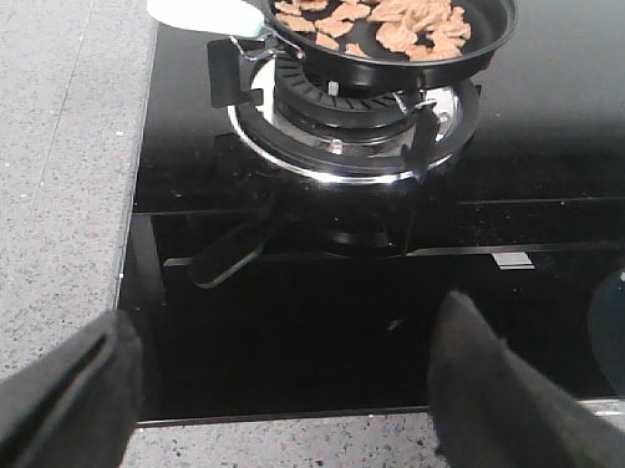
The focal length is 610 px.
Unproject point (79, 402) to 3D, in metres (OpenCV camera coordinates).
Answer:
(-0.032, 0.023, 0.085)

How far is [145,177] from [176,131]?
4.9 cm

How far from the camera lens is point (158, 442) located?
0.278m

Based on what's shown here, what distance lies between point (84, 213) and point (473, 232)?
0.237 metres

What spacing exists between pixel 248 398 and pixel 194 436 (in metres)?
0.029

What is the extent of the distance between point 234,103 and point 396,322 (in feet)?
0.621

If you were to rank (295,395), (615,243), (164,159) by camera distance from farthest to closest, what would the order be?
(164,159) > (615,243) > (295,395)

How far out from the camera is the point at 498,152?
42.6cm

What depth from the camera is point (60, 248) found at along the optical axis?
0.352m

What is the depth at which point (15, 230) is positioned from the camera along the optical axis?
14.11 inches

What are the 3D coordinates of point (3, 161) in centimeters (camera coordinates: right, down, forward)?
(-20.3, -4.8, 39.8)

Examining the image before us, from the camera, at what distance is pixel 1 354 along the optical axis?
0.304 meters

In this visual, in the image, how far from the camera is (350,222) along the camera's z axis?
1.224 ft

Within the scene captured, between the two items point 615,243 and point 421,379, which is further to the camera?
point 615,243

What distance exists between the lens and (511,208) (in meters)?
0.389

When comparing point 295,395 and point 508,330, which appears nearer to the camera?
point 295,395

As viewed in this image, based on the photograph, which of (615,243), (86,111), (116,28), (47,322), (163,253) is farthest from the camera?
(116,28)

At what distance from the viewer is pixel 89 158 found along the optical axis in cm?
40.4

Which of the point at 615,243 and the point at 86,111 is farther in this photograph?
the point at 86,111

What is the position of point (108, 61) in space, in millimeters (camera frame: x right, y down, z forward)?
(-162, -137, 481)

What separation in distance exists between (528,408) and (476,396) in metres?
0.014

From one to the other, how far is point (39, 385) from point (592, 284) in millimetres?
332

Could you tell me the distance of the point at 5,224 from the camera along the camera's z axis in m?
0.361
